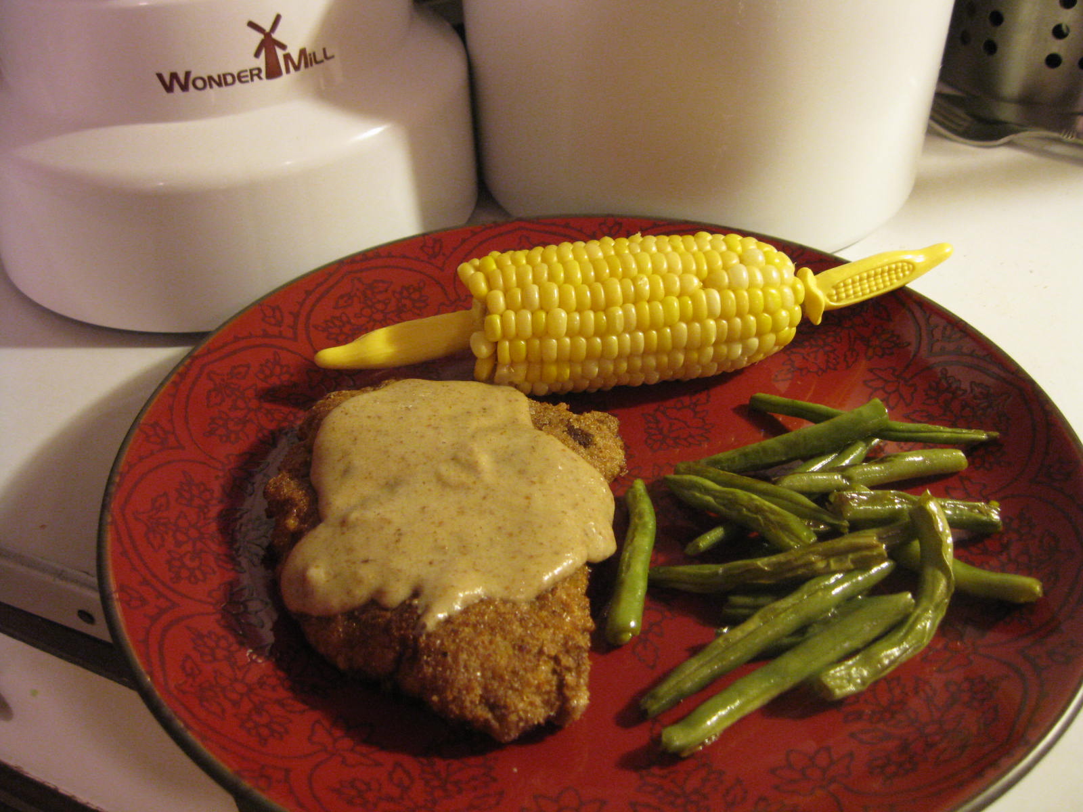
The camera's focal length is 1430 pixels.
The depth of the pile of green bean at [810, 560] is 41.0 centimetres.
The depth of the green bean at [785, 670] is 39.1 centimetres.
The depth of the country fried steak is 38.7 centimetres.
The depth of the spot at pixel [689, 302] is 46.3 centimetres.
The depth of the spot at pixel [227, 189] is 45.8 centimetres.
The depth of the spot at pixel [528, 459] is 42.9 centimetres.
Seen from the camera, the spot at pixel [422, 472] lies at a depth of 42.4 centimetres.
